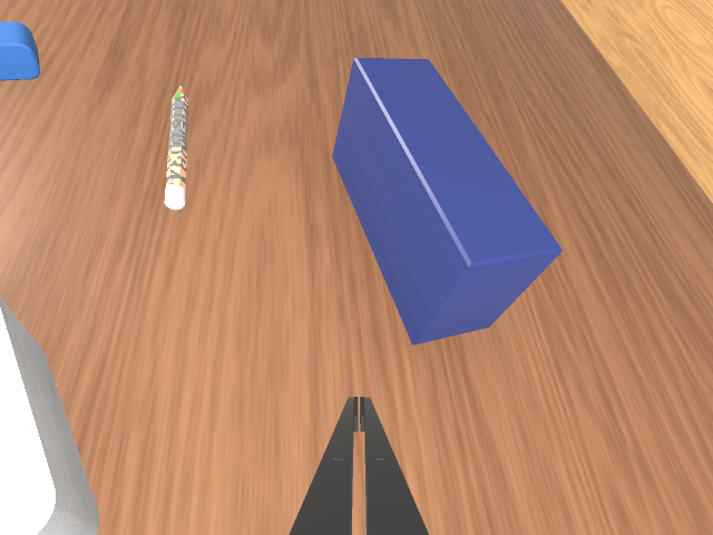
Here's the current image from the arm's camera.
Operator: the depth at point (x=197, y=15)? Reply in plain English.
Robot: Looks like 14.7 inches.
Operator: the depth at the block at (x=435, y=201)? Reply in plain English.
Robot: The camera is 7.5 inches from the block at (x=435, y=201).
Operator: Work out how far the pencil at (x=177, y=152) is from the camera's viewpoint. Reply in plain English.
Robot: About 10.3 inches.
Operator: How far away does point (x=502, y=44) sit from the point where this was shot? Reply in plain English.
Robot: The camera is 18.4 inches from point (x=502, y=44).
Operator: What distance is point (x=236, y=128) from the camera at? Reply in plain English.
Robot: Its depth is about 11.8 inches.
